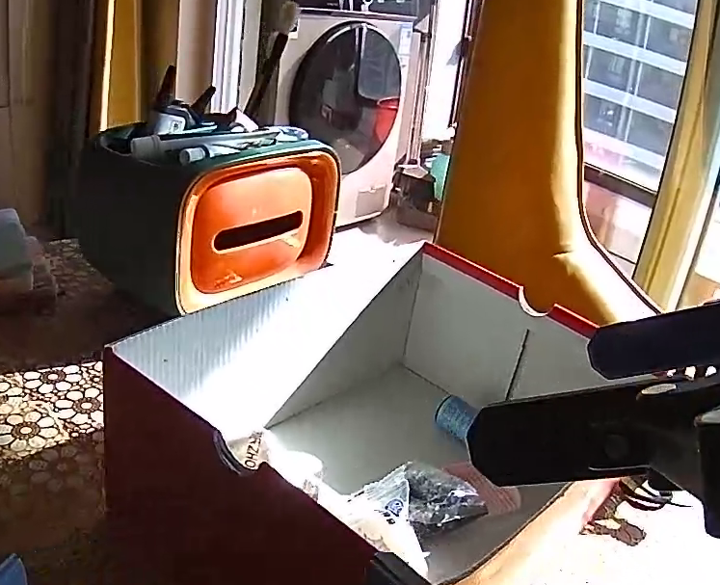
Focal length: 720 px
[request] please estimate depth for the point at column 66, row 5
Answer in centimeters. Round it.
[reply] 153 cm or so.
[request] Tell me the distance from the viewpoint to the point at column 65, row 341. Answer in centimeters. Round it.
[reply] About 54 cm from the camera.
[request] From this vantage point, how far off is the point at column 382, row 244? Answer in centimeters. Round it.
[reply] Somewhere near 235 cm.
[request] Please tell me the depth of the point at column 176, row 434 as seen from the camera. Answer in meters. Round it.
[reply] That's 0.32 m.
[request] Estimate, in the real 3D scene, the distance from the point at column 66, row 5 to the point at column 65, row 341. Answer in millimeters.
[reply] Best guess: 1314 mm.
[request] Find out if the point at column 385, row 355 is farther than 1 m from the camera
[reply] Nope
